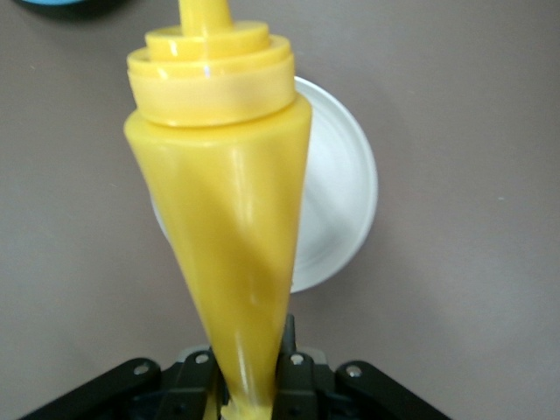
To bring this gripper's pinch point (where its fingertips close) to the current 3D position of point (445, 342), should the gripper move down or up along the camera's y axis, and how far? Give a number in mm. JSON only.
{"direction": "down", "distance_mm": 68}

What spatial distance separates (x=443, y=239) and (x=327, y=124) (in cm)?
14.7

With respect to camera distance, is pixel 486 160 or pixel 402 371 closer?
pixel 486 160

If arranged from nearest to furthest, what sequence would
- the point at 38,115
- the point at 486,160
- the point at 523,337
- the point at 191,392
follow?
the point at 191,392
the point at 486,160
the point at 523,337
the point at 38,115

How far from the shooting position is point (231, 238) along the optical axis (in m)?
0.083

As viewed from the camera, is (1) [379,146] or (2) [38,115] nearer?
(1) [379,146]

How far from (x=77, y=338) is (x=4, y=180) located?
19.6 cm

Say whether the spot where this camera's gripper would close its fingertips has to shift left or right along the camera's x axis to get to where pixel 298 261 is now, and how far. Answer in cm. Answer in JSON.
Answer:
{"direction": "right", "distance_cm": 2.6}

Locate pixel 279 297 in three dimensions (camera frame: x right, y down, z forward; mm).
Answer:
(-1, 26, 102)

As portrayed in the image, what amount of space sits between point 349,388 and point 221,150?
81mm

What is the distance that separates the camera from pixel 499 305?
1.023 feet

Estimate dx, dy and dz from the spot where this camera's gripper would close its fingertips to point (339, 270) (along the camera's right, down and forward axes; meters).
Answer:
(0.066, -0.002, 0.164)

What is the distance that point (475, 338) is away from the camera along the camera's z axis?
32.3cm

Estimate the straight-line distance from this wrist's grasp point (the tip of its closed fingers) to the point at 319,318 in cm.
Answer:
19.3

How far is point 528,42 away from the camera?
0.853 feet

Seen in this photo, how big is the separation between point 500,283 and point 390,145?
0.533 ft

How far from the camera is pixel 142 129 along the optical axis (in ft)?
0.249

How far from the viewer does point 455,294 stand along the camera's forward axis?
315mm

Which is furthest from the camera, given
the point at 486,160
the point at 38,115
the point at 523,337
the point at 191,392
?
the point at 38,115

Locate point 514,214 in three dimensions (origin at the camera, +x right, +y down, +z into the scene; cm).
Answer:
(20.2, 0.3, 29.1)

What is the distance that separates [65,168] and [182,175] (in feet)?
1.118

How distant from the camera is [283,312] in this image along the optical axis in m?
0.109

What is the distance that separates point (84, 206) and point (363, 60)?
310 millimetres

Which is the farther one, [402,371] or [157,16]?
[402,371]

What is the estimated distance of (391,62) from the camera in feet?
0.912

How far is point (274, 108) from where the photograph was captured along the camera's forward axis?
0.078 metres

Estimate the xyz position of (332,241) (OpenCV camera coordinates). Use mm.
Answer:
(45, 27, 304)
